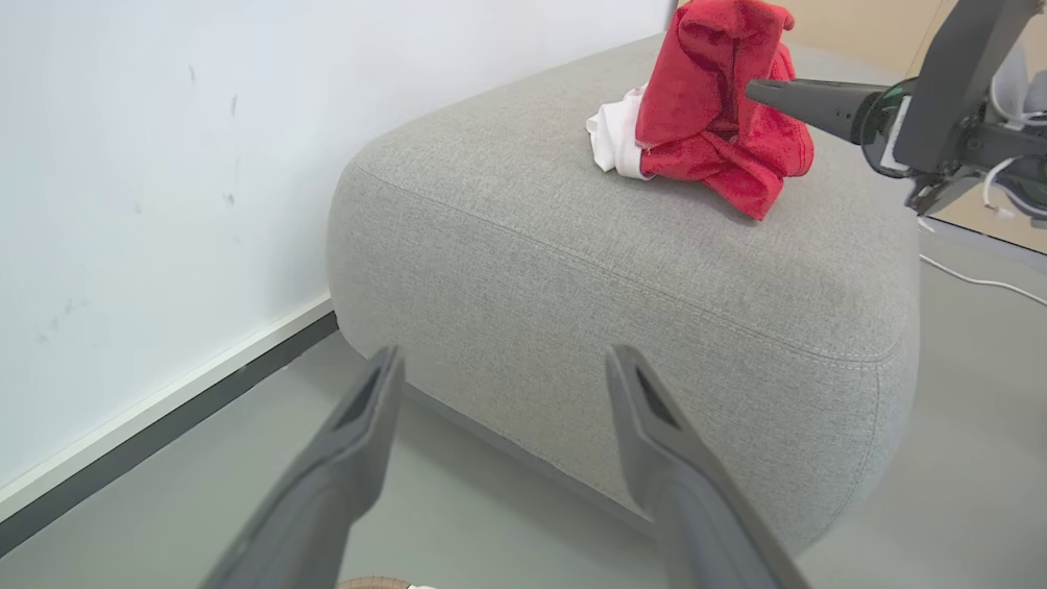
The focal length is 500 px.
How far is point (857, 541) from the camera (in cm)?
56.1
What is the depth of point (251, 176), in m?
0.550
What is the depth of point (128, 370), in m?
0.519
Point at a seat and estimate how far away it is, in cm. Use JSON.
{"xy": [627, 280], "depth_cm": 38.8}
